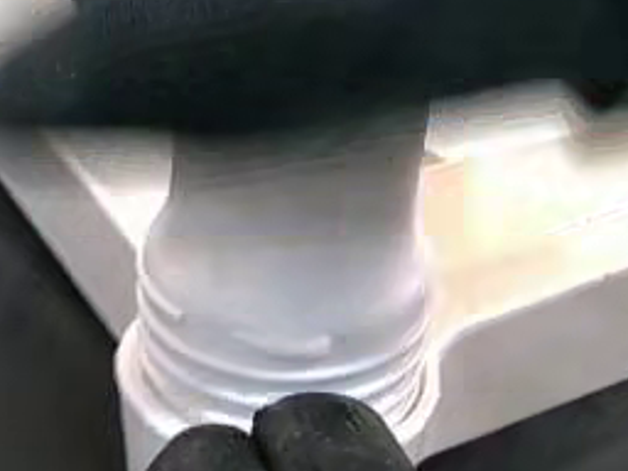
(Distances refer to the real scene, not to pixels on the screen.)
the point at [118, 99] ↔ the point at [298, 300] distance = 1.7 in.
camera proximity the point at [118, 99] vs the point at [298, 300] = The point at [118, 99].
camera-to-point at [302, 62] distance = 3.8 in.
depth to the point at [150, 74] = 3.8 in.
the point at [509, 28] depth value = 3.9 in.
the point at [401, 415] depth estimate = 5.7 in.
